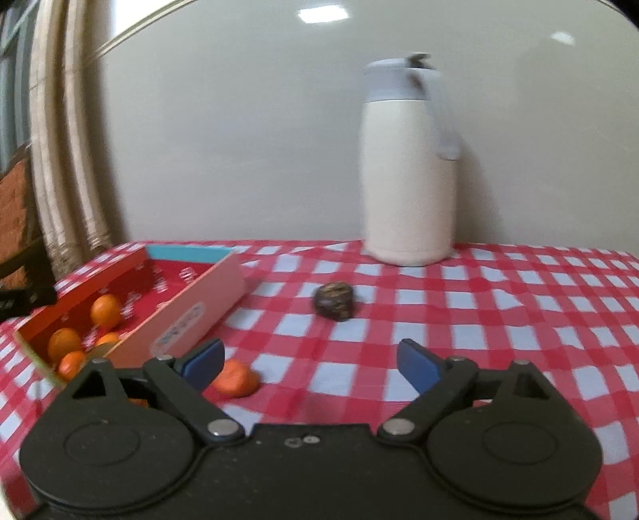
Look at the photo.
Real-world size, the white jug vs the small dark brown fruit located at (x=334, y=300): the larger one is the white jug.
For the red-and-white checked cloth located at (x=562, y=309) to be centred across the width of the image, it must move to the left.
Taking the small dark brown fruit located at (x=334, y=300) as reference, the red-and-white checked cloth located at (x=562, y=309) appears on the right side in the photo.
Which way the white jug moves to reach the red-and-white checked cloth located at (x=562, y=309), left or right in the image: right.
